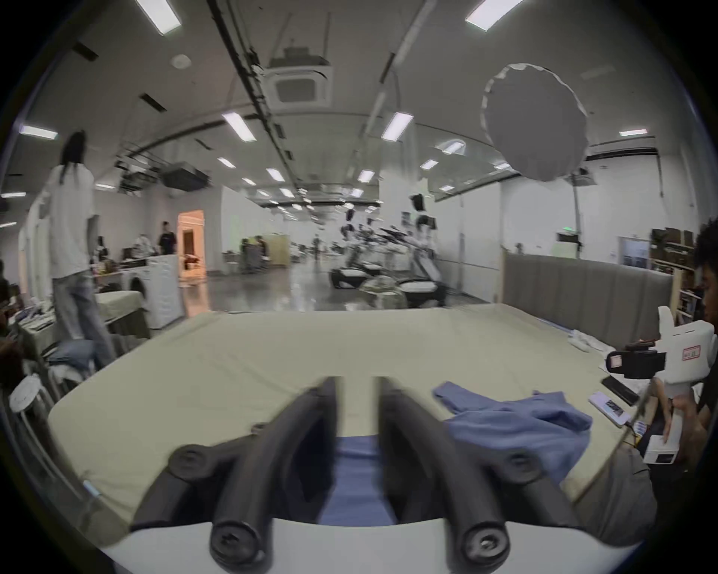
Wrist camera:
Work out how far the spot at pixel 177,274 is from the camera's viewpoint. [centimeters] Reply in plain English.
The distance from the camera to the spot at pixel 177,274 is 192.3cm.
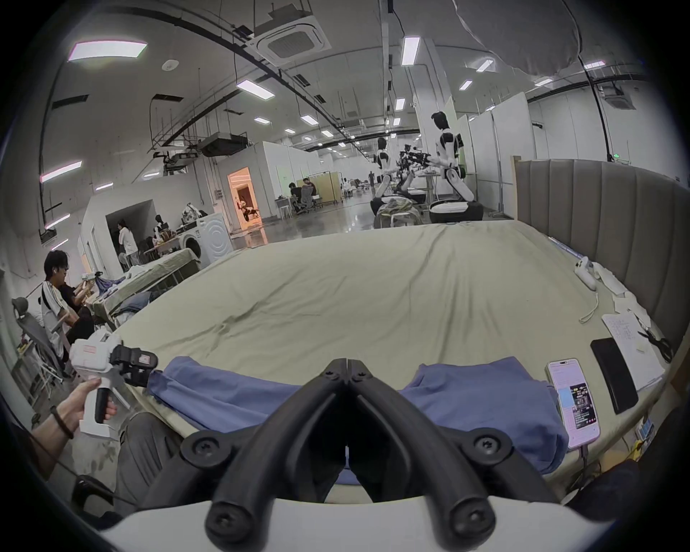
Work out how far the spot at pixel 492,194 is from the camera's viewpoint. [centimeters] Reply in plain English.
The distance from the camera to the spot at pixel 492,194 is 279.6cm.
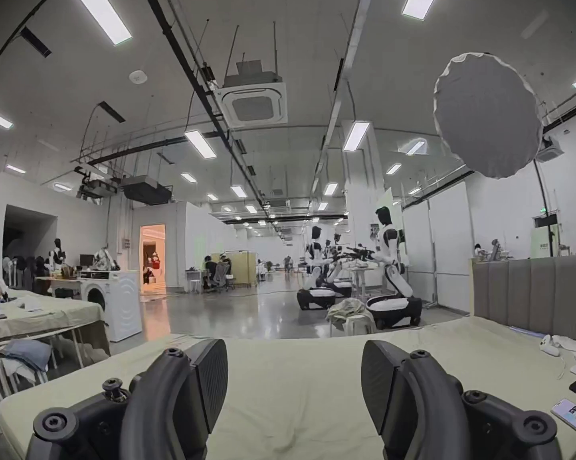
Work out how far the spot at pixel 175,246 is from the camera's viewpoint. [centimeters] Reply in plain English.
The distance from the camera to the spot at pixel 175,246 is 659.2cm.
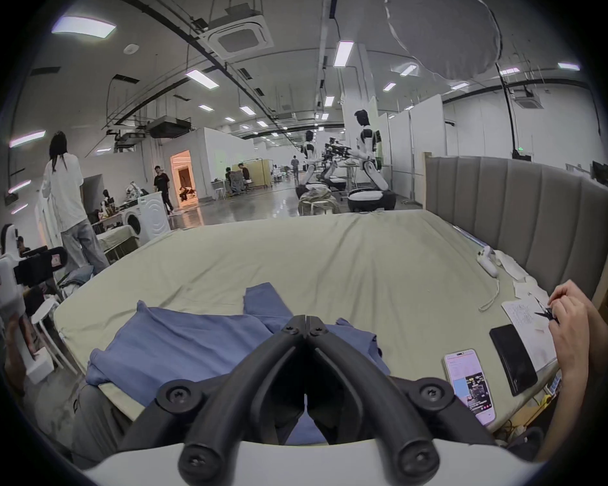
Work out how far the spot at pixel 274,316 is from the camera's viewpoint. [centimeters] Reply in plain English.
The distance from the camera to the spot at pixel 274,316 is 37.6cm.
